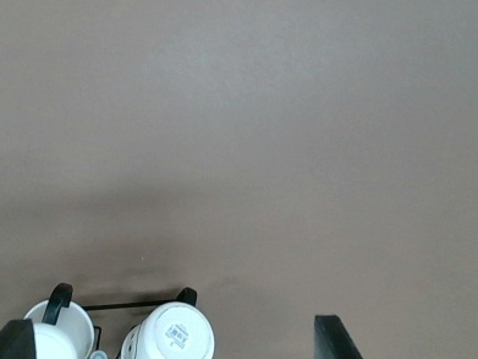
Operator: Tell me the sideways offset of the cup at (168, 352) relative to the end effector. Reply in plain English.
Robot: 0.030 m left.
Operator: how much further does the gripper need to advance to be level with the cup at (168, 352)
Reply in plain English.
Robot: Around 0.343 m to go.
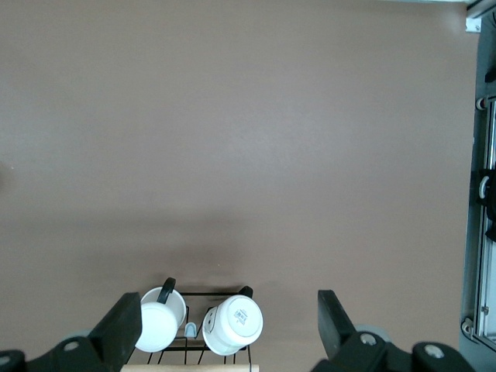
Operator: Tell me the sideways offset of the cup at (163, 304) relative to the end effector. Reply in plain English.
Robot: 0.141 m left.
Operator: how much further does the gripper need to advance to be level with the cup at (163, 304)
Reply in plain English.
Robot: Around 0.352 m to go.
